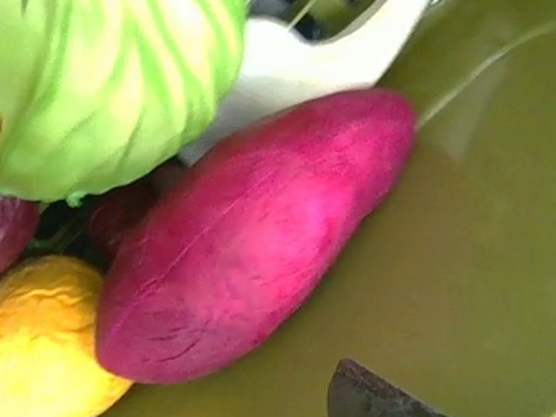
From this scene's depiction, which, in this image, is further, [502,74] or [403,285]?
[502,74]

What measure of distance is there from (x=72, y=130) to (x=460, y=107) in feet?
0.38

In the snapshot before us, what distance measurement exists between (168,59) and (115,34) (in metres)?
0.01

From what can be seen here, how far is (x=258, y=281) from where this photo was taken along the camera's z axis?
0.568 feet

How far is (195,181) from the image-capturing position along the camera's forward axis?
179 millimetres

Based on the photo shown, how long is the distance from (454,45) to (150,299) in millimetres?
129

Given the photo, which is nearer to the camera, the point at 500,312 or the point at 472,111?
the point at 500,312

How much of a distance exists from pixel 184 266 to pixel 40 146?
1.81 inches

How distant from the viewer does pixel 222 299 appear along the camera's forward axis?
0.558 feet

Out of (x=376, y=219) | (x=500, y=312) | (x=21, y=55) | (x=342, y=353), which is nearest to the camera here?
(x=21, y=55)

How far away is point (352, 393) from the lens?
12.8 cm

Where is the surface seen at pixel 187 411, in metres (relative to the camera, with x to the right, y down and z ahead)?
(-0.027, 0.061, 0.202)

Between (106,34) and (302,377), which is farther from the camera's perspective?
(302,377)

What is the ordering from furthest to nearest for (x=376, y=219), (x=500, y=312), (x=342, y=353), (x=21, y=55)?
(x=376, y=219) → (x=342, y=353) → (x=500, y=312) → (x=21, y=55)

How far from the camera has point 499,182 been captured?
184 millimetres

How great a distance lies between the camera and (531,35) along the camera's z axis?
210 mm

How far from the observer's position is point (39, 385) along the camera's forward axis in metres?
0.19

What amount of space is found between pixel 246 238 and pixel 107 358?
49 millimetres

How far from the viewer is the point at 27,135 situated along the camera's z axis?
0.14 meters

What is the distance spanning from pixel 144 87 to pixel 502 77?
108mm

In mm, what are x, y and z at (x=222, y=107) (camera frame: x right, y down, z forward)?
(-17, -28, 202)

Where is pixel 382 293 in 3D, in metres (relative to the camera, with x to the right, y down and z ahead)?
(0.026, 0.022, 0.185)

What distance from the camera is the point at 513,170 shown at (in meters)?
0.18
